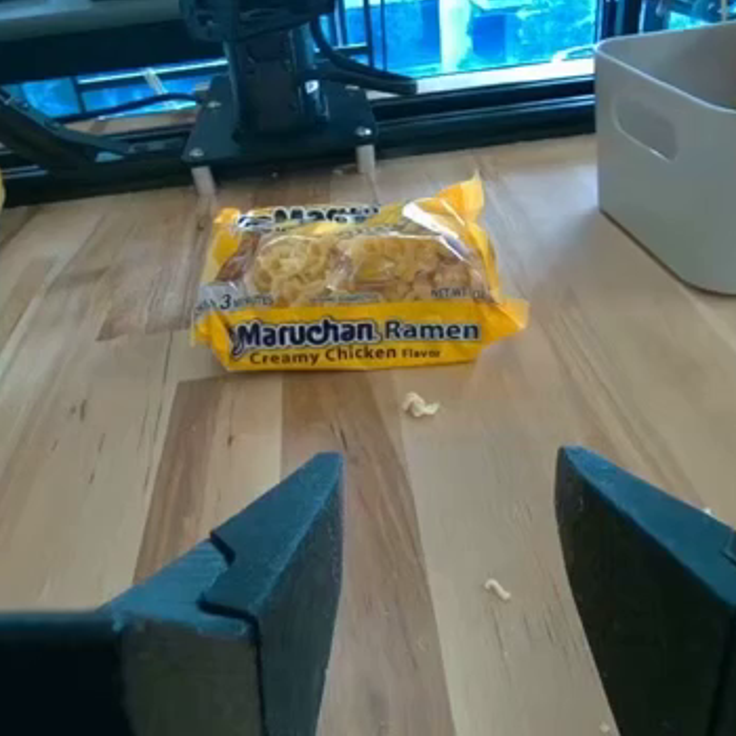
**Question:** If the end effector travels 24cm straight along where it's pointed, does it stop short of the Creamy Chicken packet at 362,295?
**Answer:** No.

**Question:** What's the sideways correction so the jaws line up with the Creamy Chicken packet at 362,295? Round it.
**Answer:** Left: 2cm.

